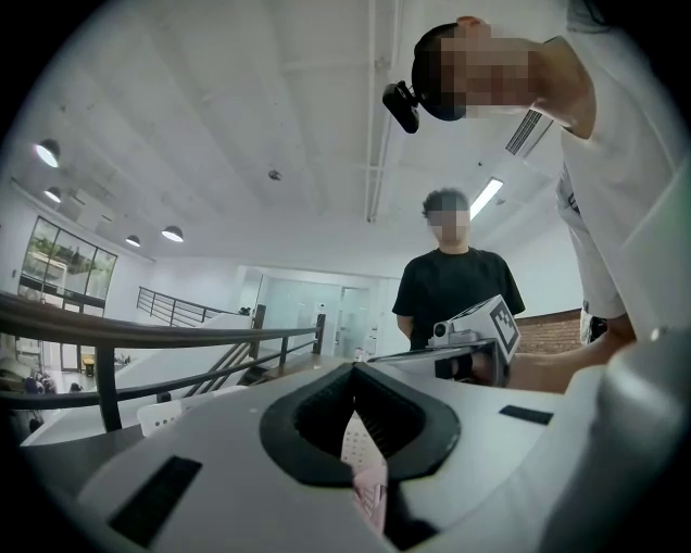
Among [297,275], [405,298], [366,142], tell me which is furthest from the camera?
[297,275]

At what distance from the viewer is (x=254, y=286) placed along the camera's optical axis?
4580 millimetres

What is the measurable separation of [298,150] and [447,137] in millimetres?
2173

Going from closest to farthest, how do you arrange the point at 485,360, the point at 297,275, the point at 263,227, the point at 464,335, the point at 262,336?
the point at 485,360
the point at 464,335
the point at 262,336
the point at 263,227
the point at 297,275

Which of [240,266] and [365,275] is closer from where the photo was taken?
[365,275]

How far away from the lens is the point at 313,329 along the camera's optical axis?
7.988 ft

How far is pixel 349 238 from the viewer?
3.422 m

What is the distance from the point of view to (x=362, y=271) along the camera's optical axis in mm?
3263

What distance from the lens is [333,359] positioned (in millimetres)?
1916

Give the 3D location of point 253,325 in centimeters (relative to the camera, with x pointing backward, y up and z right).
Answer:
(-304.8, -100.1, -188.5)

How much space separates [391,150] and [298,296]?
4.181 m

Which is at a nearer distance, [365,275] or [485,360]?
[485,360]

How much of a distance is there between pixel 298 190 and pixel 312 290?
273.8 centimetres

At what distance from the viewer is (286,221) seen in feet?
11.659

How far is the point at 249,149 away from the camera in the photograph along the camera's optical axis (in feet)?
7.064

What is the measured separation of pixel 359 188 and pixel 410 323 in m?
2.774

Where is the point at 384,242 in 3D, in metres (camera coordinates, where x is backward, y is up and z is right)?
(-3.373, 0.714, 0.813)

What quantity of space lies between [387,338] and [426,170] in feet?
10.619

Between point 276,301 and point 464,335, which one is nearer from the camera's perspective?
point 464,335

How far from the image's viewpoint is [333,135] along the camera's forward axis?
1.934 meters

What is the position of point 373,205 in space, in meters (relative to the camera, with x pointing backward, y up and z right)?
(-2.975, 1.356, 0.527)

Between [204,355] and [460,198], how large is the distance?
3254 mm

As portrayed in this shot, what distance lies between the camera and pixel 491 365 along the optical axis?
0.389ft
